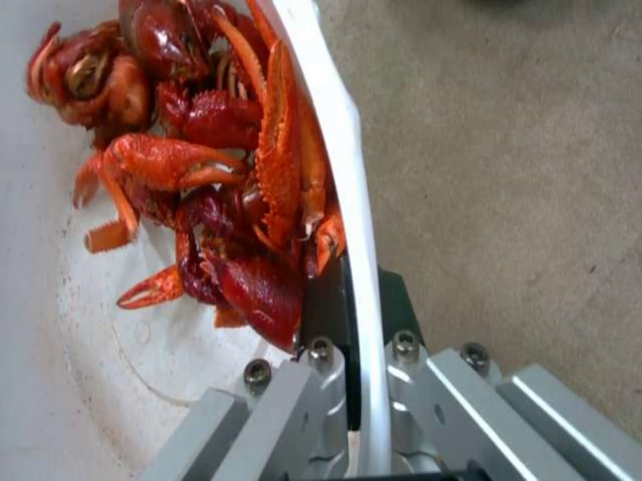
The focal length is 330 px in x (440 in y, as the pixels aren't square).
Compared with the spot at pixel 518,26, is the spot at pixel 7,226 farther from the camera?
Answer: No
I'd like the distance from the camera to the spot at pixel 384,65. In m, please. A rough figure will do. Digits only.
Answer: 0.75
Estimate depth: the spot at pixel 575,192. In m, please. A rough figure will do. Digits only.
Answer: 0.56
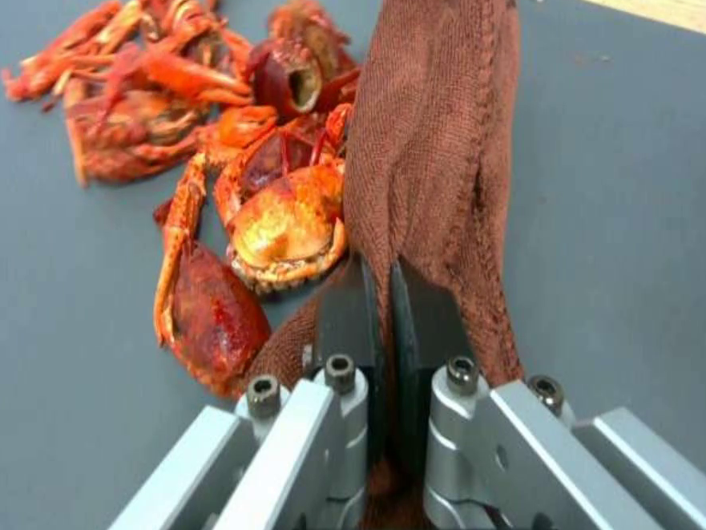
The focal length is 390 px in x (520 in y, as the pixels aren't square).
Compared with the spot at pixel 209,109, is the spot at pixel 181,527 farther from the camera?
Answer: No
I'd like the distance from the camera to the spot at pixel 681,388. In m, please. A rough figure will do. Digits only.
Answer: 0.13
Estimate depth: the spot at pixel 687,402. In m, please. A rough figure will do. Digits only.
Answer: 0.13
